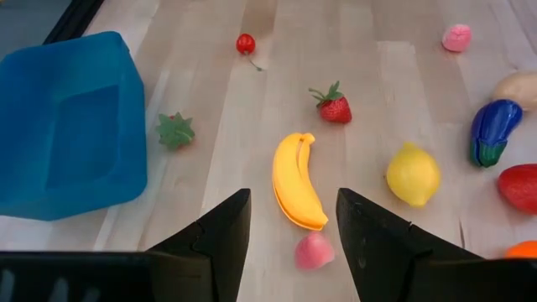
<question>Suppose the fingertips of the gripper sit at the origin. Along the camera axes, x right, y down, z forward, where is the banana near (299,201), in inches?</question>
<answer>(0.5, 0.8, 4.7)</answer>
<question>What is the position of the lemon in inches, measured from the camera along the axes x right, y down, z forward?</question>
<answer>(4.7, 0.7, 8.9)</answer>
